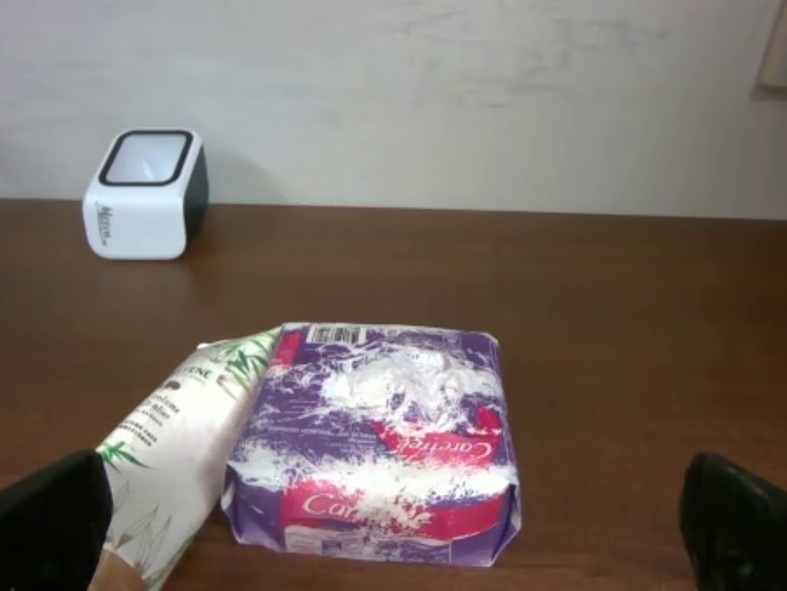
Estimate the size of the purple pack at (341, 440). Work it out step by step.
Physical span ≈ 12.1 cm
Edges: (241, 435), (512, 450)
Apparent span = sqrt((512 - 241)^2 + (450 - 435)^2) = 271 px
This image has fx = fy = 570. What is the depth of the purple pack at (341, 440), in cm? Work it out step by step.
Depth = focal length * physical span / apparent span = 570 * 12.1 / 271 = 25.5 cm
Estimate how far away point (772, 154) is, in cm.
58.2
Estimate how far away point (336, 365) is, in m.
0.293
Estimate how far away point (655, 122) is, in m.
0.572
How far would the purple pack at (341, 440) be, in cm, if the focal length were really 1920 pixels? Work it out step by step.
Depth = focal length * physical span / apparent span = 1920 * 12.1 / 271 = 85.7 cm
